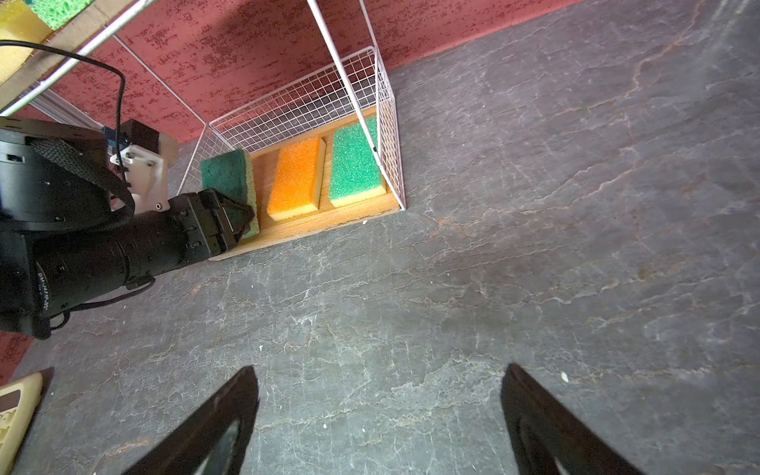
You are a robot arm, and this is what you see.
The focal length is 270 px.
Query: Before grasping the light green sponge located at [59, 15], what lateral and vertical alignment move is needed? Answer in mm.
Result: Needs 201 mm left and 126 mm up to point at the light green sponge located at [59, 15].
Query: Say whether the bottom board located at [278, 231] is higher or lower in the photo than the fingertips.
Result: The bottom board located at [278, 231] is higher in the photo.
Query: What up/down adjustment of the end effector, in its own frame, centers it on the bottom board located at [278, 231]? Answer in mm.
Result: The up/down move of the end effector in its own frame that lines it up with the bottom board located at [278, 231] is 74 mm down.
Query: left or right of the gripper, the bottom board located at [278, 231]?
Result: The bottom board? left.
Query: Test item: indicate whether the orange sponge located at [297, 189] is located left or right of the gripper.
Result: Left.
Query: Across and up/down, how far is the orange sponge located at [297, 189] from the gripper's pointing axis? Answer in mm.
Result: Aligning the claw with the orange sponge located at [297, 189] in gripper coordinates takes 100 mm left and 25 mm down.
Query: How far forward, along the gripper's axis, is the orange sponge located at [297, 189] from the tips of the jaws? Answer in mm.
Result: It's 279 mm.
